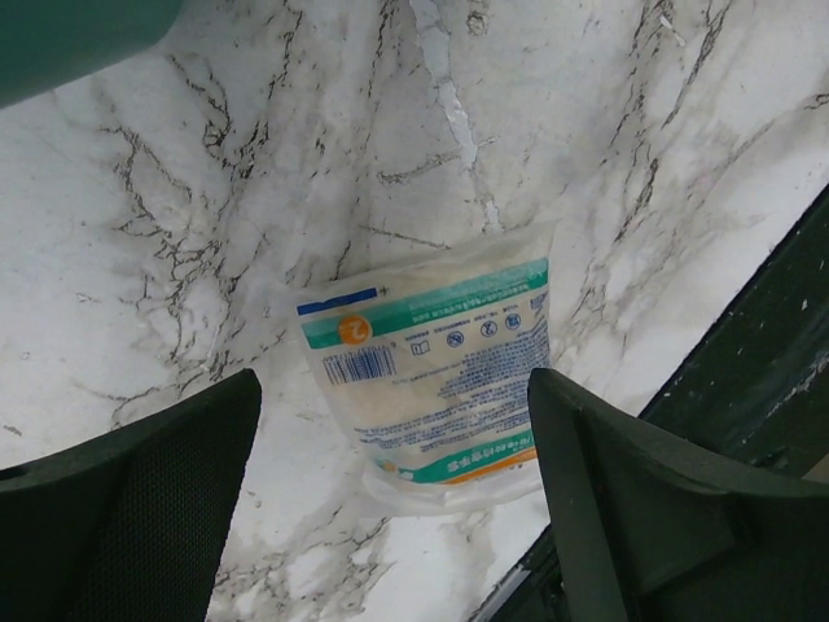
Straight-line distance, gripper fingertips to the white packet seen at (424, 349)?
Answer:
1.8 cm
